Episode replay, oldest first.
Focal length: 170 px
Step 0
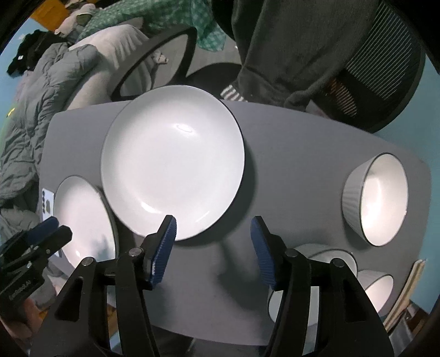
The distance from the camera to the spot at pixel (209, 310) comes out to 19 centimetres.
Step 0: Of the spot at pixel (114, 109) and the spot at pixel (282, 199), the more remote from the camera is the spot at pixel (114, 109).
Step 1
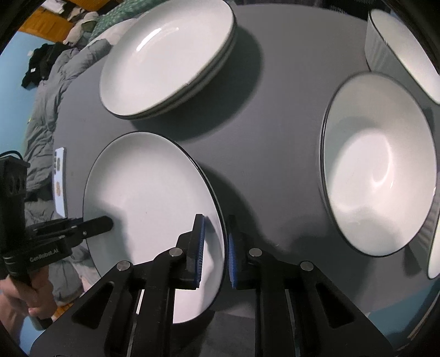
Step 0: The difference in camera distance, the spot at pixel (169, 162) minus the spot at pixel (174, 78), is -23 centimetres.
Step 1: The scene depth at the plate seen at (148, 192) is 15 centimetres.
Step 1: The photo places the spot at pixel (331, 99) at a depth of 11 centimetres.
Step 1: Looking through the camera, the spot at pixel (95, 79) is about 22 centimetres away.
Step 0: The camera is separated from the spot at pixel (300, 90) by 31 centimetres.
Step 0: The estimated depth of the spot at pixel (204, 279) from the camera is 19 centimetres.
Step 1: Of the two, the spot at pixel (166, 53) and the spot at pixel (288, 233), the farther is the spot at pixel (166, 53).
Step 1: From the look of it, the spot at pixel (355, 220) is 10 centimetres from the camera.
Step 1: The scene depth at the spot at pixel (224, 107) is 14 centimetres.
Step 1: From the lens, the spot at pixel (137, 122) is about 18 centimetres away.
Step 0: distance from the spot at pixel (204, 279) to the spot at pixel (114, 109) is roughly 28 centimetres
